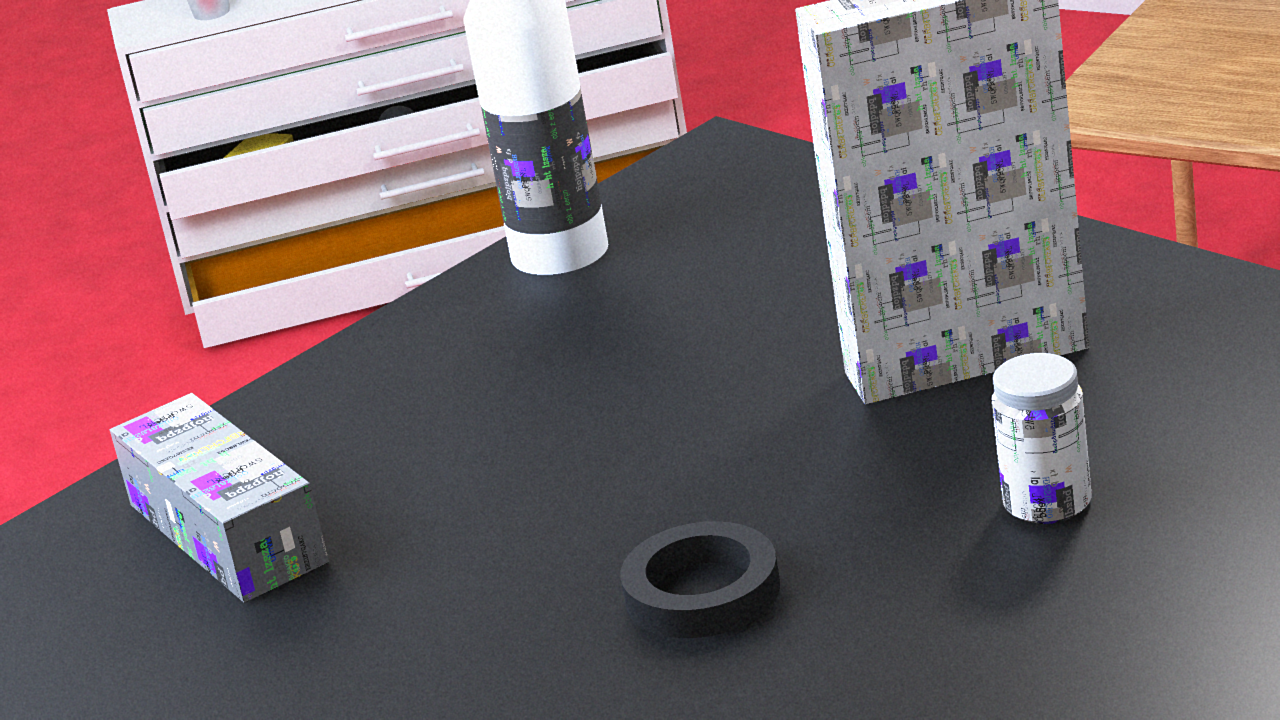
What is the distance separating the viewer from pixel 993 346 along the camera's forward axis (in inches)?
89.78

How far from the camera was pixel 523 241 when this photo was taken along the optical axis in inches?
100.40

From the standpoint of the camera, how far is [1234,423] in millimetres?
2173

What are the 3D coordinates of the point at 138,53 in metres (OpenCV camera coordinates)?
(-0.732, -0.447, 4.236)

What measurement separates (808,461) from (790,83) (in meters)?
2.69

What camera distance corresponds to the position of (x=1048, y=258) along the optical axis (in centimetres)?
225.5

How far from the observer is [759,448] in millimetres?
2246

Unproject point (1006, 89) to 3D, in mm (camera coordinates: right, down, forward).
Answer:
(275, -203, 2181)

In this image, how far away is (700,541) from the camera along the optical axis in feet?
6.92

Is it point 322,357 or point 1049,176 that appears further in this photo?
point 322,357

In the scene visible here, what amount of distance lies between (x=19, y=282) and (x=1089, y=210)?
169.3 cm

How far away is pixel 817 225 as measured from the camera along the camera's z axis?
8.400 feet

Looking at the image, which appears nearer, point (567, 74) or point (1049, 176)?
point (1049, 176)

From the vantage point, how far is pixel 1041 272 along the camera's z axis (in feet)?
7.41

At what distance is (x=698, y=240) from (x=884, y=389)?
35.0cm

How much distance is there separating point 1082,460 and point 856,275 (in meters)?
0.25

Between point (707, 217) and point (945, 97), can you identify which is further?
point (707, 217)
